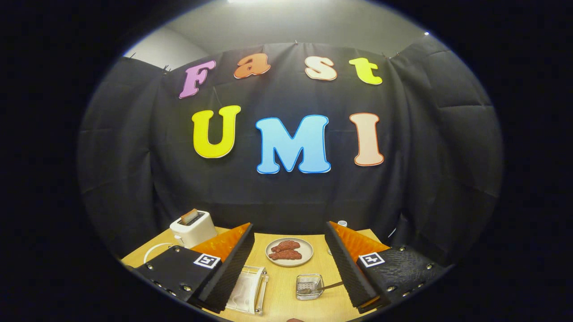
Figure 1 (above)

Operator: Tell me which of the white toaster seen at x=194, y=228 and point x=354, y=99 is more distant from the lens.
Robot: point x=354, y=99
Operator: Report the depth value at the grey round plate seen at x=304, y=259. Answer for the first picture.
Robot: 45.7 cm
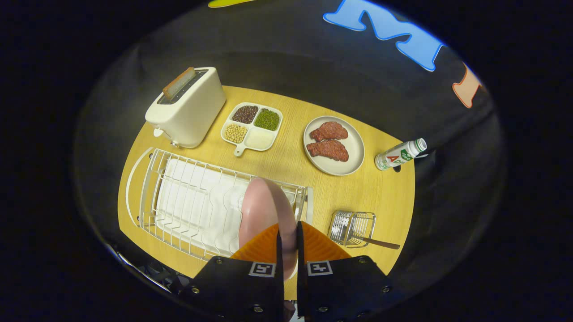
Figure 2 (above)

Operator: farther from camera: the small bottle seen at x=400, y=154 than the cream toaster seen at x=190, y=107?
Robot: yes
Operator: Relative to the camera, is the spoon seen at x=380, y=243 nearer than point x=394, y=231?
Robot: yes
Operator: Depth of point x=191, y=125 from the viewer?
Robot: 27.6 cm
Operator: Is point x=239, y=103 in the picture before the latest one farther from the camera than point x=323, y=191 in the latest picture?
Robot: yes
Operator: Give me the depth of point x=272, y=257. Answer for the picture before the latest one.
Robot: 46.0 cm
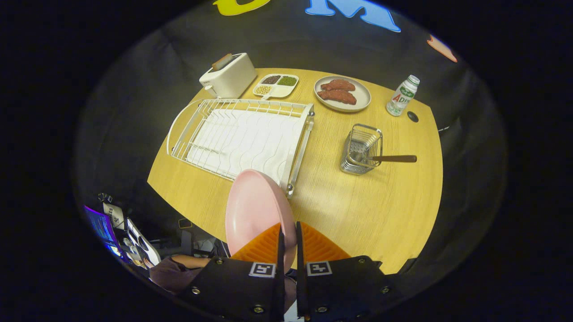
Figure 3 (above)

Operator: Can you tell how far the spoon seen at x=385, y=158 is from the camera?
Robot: 23.6 cm
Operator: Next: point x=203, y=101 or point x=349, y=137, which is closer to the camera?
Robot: point x=349, y=137
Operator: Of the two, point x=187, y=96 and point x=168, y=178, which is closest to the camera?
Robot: point x=168, y=178
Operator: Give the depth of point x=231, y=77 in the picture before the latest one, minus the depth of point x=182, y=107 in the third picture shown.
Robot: -28.1 cm
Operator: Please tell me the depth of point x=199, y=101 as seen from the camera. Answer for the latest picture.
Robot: 52.1 cm
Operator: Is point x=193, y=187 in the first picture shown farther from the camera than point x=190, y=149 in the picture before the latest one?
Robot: yes
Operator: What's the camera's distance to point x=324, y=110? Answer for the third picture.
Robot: 41.8 cm
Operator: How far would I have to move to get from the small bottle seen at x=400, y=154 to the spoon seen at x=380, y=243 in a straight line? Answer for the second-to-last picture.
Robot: 27.1 cm
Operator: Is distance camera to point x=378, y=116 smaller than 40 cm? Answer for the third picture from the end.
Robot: no
